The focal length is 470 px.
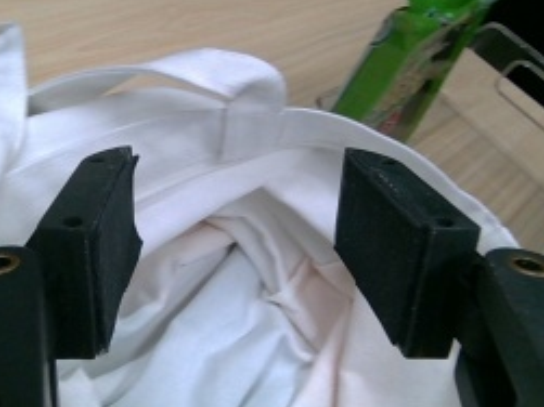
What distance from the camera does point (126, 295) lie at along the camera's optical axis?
7.99 inches

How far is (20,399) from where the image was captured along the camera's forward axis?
4.7 centimetres

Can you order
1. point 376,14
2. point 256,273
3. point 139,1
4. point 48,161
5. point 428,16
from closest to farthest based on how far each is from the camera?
point 48,161 < point 428,16 < point 256,273 < point 139,1 < point 376,14

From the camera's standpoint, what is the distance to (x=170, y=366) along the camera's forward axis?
0.192m

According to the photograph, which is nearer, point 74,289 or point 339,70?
point 74,289

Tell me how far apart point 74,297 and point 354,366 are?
0.538 ft

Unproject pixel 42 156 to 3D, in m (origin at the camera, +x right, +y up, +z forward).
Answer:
(-0.081, 0.016, 0.155)

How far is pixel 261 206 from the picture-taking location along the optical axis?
0.758 feet

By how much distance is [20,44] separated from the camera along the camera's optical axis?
0.628ft

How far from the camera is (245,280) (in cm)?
23.9

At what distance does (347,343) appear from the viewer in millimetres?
218

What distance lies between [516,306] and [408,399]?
0.158 meters

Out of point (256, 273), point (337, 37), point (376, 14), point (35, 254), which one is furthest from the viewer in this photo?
point (376, 14)

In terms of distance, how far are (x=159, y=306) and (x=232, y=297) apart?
0.127ft

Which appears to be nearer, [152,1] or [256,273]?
[256,273]

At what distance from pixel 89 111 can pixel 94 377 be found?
0.107m

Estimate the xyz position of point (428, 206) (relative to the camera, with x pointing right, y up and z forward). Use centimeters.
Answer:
(2.7, 0.0, 8.8)

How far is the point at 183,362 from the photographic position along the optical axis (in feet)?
0.644

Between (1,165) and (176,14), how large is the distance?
0.275 m

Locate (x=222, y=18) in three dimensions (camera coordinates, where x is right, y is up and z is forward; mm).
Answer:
(-44, 161, 399)

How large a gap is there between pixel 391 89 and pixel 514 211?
21.9 centimetres

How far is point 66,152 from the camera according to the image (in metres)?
0.159

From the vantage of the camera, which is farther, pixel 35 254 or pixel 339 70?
pixel 339 70
